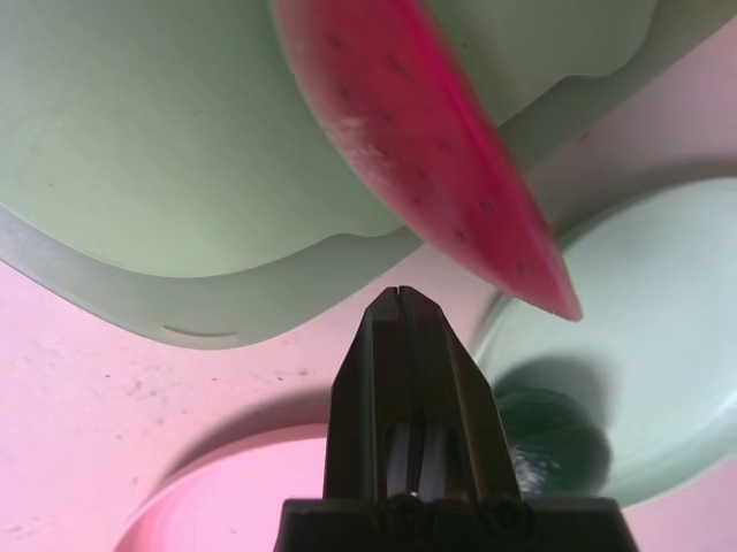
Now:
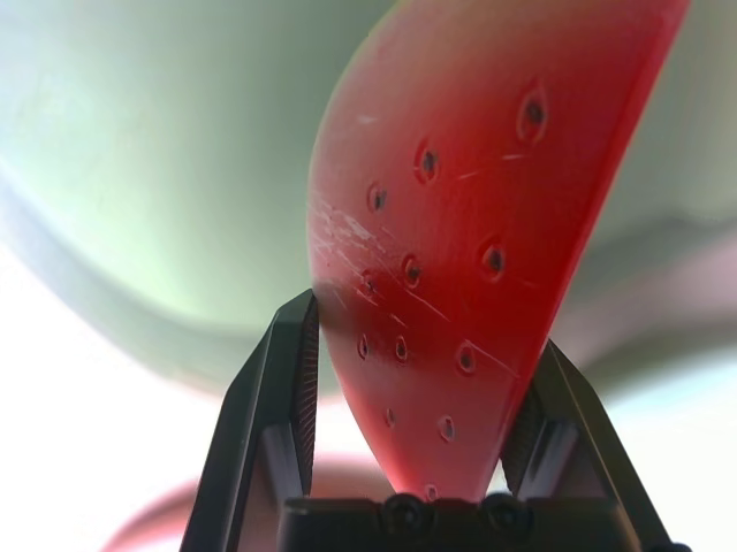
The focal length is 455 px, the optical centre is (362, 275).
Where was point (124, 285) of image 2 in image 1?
[103, 258]
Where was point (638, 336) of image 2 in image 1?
[573, 204]
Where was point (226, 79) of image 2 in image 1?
[137, 48]
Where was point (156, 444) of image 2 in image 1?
[170, 398]
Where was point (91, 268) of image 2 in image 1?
[70, 248]
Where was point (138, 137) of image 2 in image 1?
[77, 119]
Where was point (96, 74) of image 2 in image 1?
[23, 69]
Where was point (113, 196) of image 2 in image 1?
[70, 178]
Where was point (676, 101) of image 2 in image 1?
out of view
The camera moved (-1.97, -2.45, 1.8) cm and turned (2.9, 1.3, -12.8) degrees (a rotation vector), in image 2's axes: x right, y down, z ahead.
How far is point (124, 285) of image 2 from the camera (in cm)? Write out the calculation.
In image 1: (103, 258)
Lens distortion: small
With the camera's turn undone = (103, 258) rotated by (-2.9, -1.3, 12.8) degrees = (98, 222)
Parallax in y = 222 - 285 = -63 px
Pixels from centre = 222 - 275 = -53 px
Depth = (focal length * move down - pixels from centre * move ahead) / parallax = (455 * (-2.45) - (-53) * 1.8) / (-63) = (-1114.75 - (-95.4)) / (-63) = -1019.35 / (-63) = 16.2 cm
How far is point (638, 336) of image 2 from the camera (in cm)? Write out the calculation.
In image 1: (573, 204)
Lens distortion: small
With the camera's turn undone = (573, 204) rotated by (-2.9, -1.3, 12.8) degrees = (568, 274)
Parallax in x = 568 - 638 = -70 px
Pixels from centre = 568 - 362 = 206 px
Depth = (focal length * move right - pixels from centre * move ahead) / parallax = (455 * (-1.97) - 206 * 1.8) / (-70) = (-896.35 - 370.8) / (-70) = -1267.15 / (-70) = 18.1 cm
